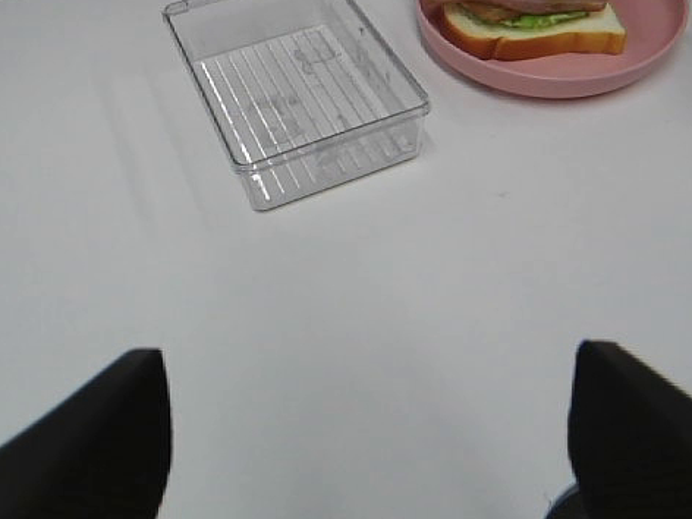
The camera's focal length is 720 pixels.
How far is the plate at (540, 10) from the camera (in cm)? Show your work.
Physical size ~ 20.3 cm
Endpoints: (415, 10), (686, 10)
Apparent size = 686 - 415 = 271 px
Depth = focal length * physical size / apparent size = 720 * 20.3 / 271 = 53.9 cm
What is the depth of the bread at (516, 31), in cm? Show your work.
Physical size ~ 13.5 cm
Endpoints: (443, 31), (625, 32)
Apparent size = sqrt((625 - 443)**2 + (32 - 31)**2) = 182 px
Depth = focal length * physical size / apparent size = 720 * 13.5 / 182 = 53.4 cm
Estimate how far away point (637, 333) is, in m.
0.40
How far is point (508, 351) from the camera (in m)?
0.40
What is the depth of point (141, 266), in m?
0.45
